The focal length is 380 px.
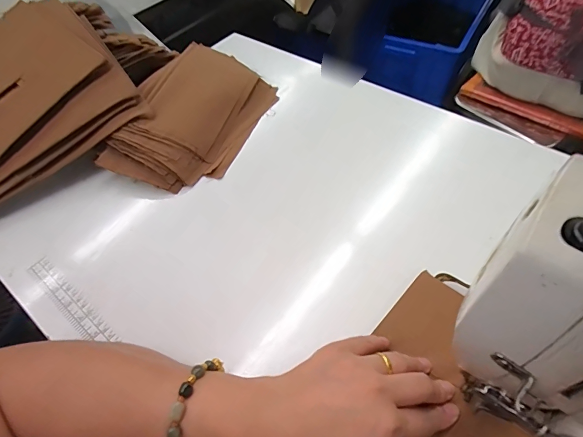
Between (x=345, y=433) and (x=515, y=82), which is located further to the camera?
(x=515, y=82)

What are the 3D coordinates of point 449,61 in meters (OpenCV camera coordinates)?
(0.466, -0.466, 1.150)

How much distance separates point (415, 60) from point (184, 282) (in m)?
0.990

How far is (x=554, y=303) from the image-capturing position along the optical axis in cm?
14.7

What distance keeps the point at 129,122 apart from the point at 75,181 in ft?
0.340

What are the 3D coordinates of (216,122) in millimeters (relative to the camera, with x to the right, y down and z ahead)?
(-101, -128, 499)

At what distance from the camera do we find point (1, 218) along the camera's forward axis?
0.433 m

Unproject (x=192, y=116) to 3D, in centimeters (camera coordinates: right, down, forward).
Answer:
(-13.2, -13.4, 49.1)

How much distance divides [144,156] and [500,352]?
0.415 meters

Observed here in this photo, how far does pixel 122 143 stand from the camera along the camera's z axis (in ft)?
1.502

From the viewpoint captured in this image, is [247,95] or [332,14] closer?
[247,95]

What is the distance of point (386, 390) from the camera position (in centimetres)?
25.9

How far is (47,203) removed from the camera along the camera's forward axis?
0.450 m

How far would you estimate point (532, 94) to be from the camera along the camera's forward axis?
0.929 meters

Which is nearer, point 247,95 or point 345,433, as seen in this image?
point 345,433

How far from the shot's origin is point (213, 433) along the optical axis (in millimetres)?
244

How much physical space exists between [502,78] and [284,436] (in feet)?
3.270

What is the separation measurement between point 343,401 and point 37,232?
1.328ft

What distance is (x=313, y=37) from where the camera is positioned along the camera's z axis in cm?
132.7

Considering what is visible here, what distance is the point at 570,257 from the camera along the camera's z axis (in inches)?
5.64

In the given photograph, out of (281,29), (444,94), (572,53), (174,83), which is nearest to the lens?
(174,83)

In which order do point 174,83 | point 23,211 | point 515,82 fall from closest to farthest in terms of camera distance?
point 23,211
point 174,83
point 515,82

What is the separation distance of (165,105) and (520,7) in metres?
0.841
